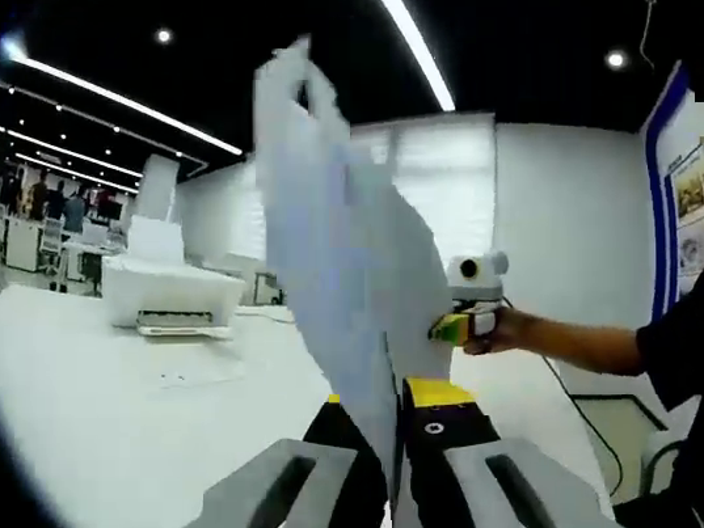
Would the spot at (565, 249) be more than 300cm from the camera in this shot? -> No.
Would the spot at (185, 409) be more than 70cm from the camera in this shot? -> No.
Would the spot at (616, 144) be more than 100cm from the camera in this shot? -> Yes.
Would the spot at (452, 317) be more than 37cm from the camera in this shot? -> No.
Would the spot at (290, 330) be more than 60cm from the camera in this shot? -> Yes.
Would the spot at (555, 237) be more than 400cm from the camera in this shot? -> No.
